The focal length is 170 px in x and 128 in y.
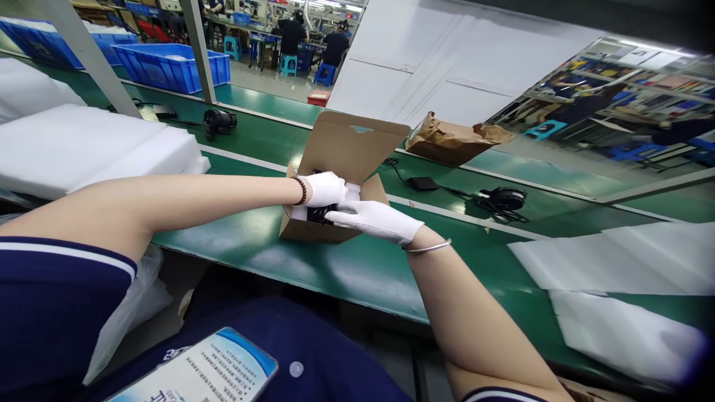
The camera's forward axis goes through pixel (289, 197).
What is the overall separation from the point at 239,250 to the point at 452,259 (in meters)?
0.38

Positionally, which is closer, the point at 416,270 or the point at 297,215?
the point at 416,270

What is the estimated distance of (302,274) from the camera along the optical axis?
1.307 ft

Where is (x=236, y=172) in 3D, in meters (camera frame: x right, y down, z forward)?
(-0.173, -0.111, 0.571)

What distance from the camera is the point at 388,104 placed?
1518 mm

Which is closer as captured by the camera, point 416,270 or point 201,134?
point 416,270

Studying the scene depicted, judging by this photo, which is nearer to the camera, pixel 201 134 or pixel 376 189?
pixel 376 189

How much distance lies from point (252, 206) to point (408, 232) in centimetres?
20.1

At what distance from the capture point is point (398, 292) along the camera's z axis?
1.271 feet

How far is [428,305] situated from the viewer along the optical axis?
0.23 metres

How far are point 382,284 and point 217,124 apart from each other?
0.84 metres

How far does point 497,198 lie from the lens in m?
0.64

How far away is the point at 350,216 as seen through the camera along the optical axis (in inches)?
10.26

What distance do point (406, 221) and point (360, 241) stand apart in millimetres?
225

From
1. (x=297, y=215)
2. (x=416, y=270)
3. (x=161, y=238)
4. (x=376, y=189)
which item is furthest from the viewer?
(x=161, y=238)

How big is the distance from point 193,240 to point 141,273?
12.95 inches

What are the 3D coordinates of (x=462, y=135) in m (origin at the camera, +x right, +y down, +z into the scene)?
(0.766, -0.364, 0.764)

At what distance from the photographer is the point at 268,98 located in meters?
4.42

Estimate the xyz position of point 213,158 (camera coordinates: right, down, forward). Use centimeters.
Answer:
(-23.9, -16.7, 55.1)

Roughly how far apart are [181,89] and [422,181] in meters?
1.24

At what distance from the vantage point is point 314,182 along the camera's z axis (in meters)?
0.28

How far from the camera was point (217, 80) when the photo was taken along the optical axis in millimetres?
1011

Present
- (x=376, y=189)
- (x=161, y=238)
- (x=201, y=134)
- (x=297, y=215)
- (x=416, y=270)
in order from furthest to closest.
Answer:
1. (x=201, y=134)
2. (x=161, y=238)
3. (x=376, y=189)
4. (x=297, y=215)
5. (x=416, y=270)
